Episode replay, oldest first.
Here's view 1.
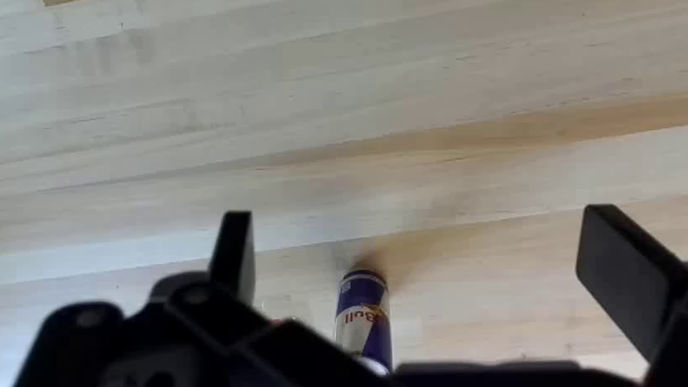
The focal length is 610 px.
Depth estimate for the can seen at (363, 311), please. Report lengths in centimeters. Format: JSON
{"answer_cm": 56.7}

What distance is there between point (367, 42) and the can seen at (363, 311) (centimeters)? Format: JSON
{"answer_cm": 24.3}

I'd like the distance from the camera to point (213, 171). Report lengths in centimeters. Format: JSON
{"answer_cm": 58.2}

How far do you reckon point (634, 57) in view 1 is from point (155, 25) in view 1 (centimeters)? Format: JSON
{"answer_cm": 41.1}

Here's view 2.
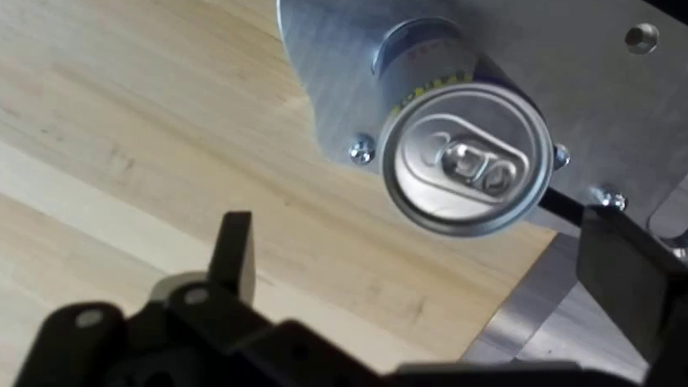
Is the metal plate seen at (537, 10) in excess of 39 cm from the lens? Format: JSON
{"answer": false}

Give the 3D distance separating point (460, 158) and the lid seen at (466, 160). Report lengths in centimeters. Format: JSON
{"answer_cm": 0.2}

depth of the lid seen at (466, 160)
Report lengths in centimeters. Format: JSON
{"answer_cm": 21.1}

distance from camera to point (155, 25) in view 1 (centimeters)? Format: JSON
{"answer_cm": 52.8}

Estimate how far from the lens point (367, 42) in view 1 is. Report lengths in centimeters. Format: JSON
{"answer_cm": 52.7}

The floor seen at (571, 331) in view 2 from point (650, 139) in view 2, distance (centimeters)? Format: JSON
{"answer_cm": 112.3}

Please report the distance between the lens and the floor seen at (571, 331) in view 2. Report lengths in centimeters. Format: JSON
{"answer_cm": 135.3}

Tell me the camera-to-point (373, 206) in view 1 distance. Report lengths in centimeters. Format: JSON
{"answer_cm": 59.1}

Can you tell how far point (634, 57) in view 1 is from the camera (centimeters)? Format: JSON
{"answer_cm": 52.4}

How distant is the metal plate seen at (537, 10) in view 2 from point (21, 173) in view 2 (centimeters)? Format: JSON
{"answer_cm": 31.3}

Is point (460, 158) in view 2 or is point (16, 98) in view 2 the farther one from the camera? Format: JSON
{"answer": "point (16, 98) in view 2"}

